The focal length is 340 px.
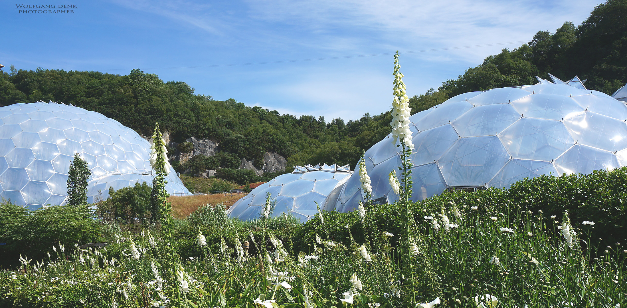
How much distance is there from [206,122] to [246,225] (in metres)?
61.7

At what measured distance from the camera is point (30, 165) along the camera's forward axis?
82.4 feet

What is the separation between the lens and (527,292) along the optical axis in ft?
9.45

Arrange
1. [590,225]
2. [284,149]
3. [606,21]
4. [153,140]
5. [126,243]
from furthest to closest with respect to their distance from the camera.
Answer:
1. [284,149]
2. [606,21]
3. [126,243]
4. [590,225]
5. [153,140]

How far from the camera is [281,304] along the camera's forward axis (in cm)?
341

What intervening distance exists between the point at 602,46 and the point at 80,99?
7880cm

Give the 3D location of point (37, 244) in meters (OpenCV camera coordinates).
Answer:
(-10.08, 3.30, 12.28)

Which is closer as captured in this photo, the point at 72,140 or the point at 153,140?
the point at 153,140

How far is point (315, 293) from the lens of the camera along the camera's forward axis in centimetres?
325

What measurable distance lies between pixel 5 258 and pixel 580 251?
1774 cm

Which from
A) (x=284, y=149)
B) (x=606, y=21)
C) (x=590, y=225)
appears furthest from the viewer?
(x=284, y=149)

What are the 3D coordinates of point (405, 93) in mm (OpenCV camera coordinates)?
(802, -532, 2937)

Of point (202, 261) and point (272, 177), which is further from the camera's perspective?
point (272, 177)

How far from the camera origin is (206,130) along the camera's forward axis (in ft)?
224

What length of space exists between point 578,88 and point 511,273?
14.7 metres

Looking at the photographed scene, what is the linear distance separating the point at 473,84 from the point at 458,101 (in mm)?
33088

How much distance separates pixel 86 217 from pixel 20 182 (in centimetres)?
1610

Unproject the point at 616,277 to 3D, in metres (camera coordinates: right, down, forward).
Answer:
(2.88, 1.17, 3.20)

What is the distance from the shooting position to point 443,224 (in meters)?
4.60

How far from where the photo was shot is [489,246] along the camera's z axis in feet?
11.9

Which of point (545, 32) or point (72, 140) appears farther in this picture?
point (545, 32)

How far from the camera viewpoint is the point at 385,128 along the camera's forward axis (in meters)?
36.9

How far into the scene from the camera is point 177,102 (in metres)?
70.8
